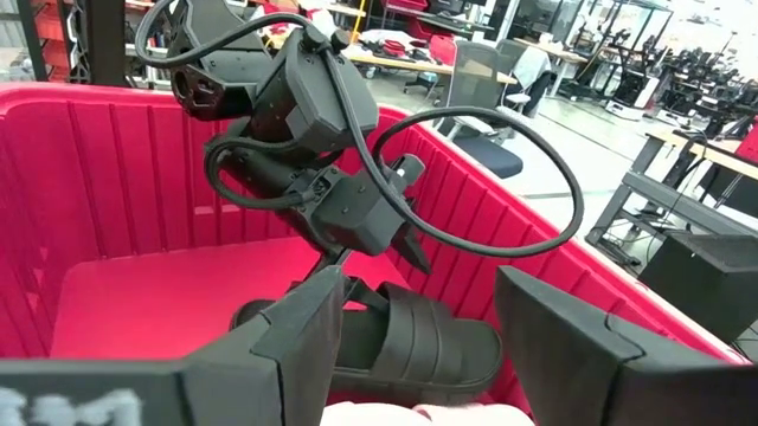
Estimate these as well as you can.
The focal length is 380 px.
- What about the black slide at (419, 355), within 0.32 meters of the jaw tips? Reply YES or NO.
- YES
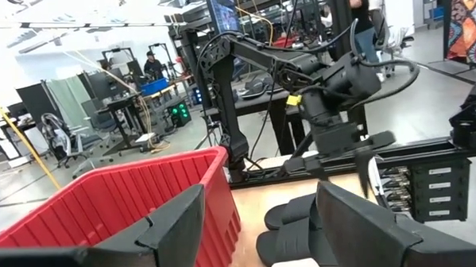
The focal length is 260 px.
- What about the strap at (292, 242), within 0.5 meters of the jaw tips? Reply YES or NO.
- YES
